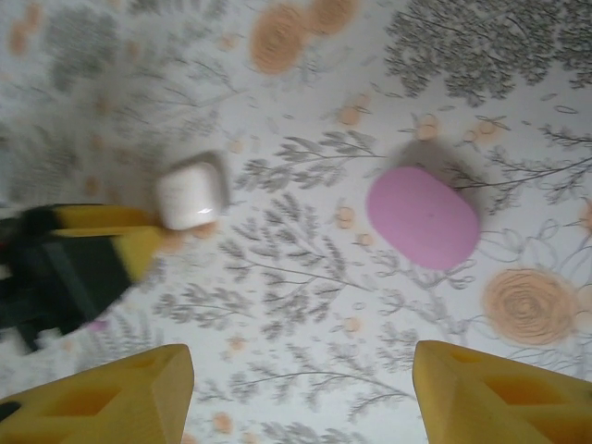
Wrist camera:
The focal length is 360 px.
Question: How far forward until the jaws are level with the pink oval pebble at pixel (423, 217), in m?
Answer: Around 0.092 metres forward.

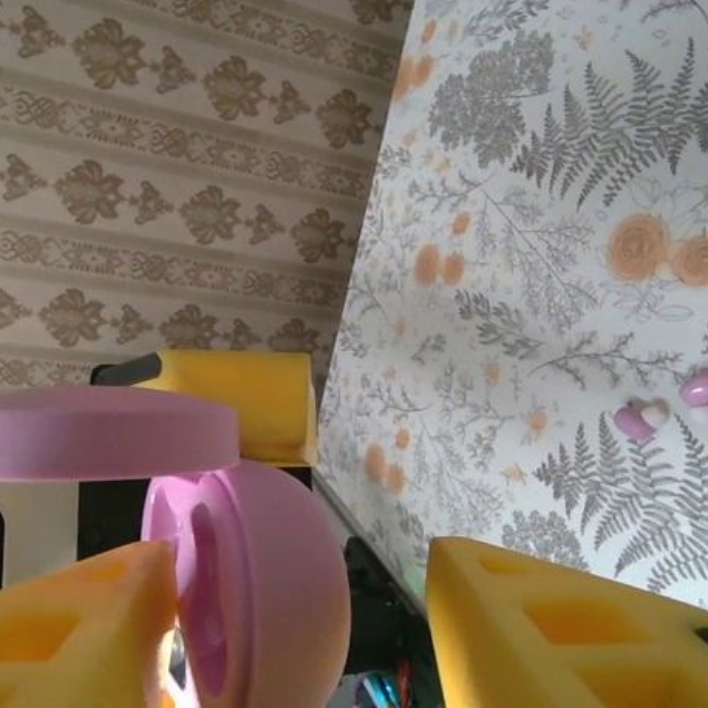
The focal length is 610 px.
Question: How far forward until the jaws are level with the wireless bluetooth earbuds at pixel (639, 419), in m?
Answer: Around 0.215 metres forward.

